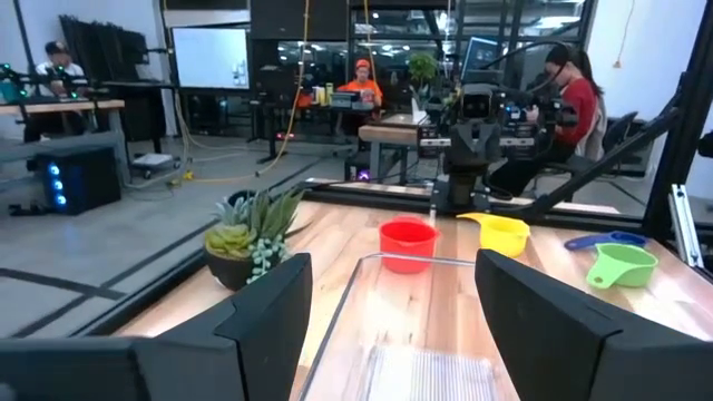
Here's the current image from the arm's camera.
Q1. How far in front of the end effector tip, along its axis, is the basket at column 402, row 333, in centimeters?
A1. About 22.6 centimeters

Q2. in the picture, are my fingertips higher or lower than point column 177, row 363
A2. Higher

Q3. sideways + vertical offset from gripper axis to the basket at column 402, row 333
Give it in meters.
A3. 0.036 meters right, then 0.212 meters down

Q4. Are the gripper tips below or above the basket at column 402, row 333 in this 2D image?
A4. Above

